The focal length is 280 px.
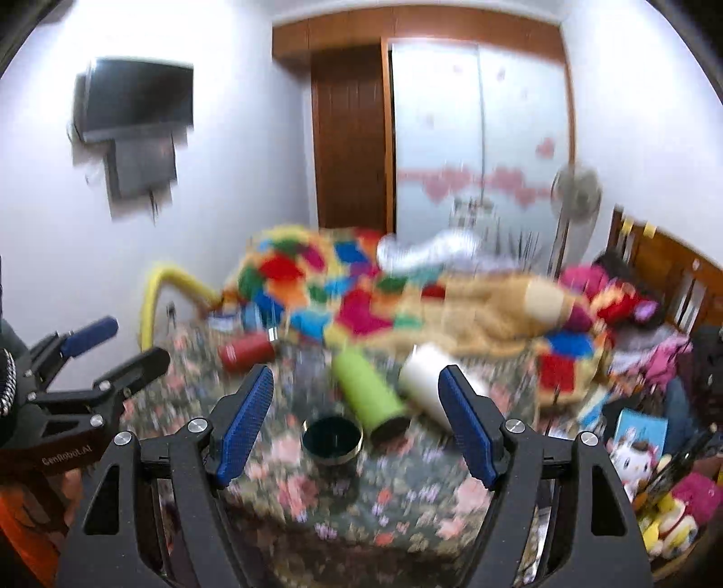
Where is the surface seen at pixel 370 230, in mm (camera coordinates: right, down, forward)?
(188, -731, 2910)

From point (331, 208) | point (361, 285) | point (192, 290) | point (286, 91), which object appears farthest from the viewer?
point (331, 208)

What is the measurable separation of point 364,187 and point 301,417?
2675 millimetres

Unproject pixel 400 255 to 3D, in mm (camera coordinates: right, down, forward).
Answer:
(199, -182, 1153)

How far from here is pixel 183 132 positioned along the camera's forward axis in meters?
1.196

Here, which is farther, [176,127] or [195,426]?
[176,127]

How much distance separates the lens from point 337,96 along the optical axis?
2345 mm

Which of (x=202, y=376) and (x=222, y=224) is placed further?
(x=222, y=224)

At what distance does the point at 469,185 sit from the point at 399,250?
1210 millimetres

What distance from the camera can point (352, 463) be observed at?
284mm

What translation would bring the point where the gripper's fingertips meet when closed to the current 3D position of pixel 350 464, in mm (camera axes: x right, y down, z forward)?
(-3, 156, 157)

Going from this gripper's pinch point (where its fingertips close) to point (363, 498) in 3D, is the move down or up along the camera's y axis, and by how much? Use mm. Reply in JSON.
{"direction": "down", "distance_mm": 220}

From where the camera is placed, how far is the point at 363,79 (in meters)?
2.185

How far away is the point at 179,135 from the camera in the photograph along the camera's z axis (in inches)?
46.30

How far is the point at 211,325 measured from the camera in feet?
2.792

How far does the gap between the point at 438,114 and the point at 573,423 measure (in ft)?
6.966

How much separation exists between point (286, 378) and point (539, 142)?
90.84 inches

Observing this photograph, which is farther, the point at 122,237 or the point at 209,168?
the point at 209,168

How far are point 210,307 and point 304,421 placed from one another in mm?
742

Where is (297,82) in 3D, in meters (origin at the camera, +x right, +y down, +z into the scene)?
(-0.579, -2.265, 2.228)

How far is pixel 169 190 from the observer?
1.222m

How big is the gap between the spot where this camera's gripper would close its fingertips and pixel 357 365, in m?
0.317

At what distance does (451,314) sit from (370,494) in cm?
57.1

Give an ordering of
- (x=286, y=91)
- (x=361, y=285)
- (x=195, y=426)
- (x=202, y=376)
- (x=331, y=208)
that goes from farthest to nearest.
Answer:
(x=331, y=208) → (x=286, y=91) → (x=361, y=285) → (x=202, y=376) → (x=195, y=426)

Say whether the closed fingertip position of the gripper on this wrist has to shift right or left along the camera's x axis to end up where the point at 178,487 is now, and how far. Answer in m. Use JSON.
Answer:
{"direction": "left", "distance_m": 0.044}

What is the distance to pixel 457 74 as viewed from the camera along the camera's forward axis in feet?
4.945

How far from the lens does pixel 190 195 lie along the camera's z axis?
1.395 meters
